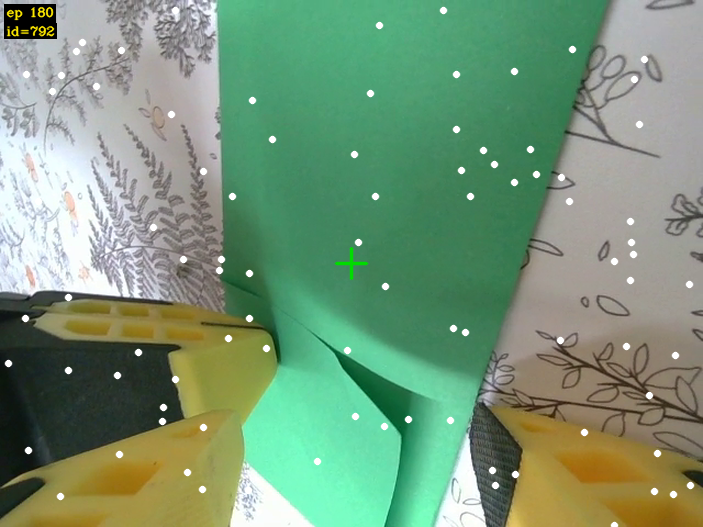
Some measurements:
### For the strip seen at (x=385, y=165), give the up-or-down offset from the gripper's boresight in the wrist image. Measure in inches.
2.0 inches up.

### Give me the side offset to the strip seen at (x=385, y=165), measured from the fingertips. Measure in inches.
0.2 inches right.

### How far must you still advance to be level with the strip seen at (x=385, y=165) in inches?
1.0 inches.

